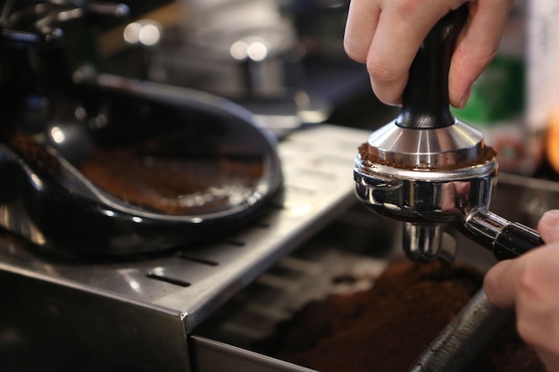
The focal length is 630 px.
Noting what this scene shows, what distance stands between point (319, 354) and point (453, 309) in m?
0.11

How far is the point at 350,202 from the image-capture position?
626mm

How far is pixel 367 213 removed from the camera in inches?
27.3

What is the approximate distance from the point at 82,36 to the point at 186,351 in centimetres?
50

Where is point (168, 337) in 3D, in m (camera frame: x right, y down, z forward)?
(-0.08, 0.11, 0.45)

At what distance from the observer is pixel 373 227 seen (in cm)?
70

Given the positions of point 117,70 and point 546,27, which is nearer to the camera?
point 546,27

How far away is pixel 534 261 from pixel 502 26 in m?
0.16

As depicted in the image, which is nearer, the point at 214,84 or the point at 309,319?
the point at 309,319

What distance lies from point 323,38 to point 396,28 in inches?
42.6

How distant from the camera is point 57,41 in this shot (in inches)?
23.9

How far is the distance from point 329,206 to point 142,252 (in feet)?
0.59

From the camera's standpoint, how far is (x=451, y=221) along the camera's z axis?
0.40 metres

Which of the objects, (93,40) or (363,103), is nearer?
(93,40)

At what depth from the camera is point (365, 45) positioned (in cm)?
41

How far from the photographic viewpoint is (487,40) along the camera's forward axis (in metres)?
0.40

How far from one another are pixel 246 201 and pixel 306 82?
773 mm

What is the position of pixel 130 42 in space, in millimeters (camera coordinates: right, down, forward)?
(-237, -230, 1001)

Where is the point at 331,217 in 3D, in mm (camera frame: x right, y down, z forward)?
(50, 30, 595)

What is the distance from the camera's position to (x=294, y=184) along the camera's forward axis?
65cm

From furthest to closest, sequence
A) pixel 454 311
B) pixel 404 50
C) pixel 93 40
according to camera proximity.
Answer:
1. pixel 93 40
2. pixel 454 311
3. pixel 404 50

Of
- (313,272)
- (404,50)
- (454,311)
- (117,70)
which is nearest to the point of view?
(404,50)

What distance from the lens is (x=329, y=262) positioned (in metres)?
0.69
